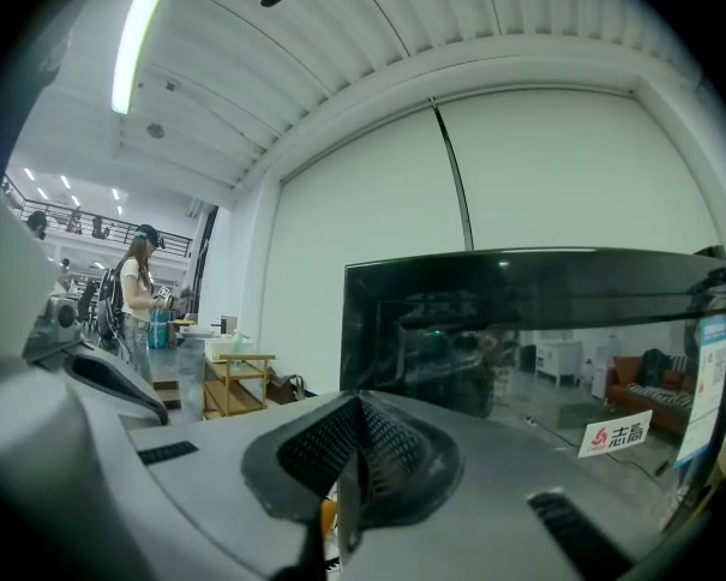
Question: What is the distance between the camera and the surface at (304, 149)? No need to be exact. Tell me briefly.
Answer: About 4 ft from the camera.

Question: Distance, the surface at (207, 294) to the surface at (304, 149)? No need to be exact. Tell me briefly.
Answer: About 8 ft.

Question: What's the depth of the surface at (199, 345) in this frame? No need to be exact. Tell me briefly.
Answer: Close to 4 ft.

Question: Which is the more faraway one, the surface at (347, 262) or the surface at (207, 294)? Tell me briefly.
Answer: The surface at (207, 294) is farther.

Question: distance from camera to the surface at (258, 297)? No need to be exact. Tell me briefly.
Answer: Approximately 5 ft.

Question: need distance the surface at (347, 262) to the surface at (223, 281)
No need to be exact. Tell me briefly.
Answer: ~6 ft

